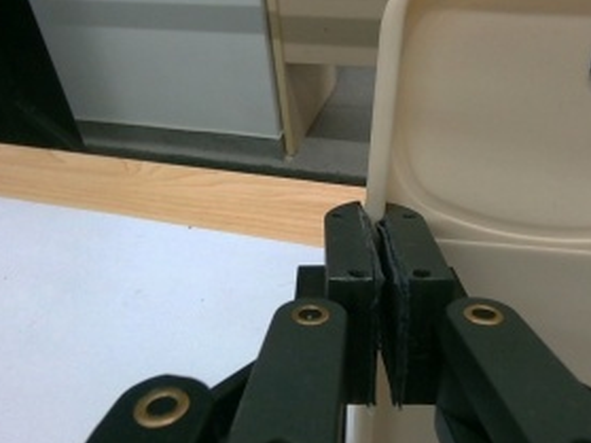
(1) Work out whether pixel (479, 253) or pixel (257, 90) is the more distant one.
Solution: Pixel (257, 90).
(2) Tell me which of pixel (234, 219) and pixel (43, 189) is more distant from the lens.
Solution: Pixel (43, 189) sits farther back.
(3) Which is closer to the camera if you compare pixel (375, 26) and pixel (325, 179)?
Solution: That's pixel (375, 26).
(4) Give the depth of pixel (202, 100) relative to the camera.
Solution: Around 1.52 m.
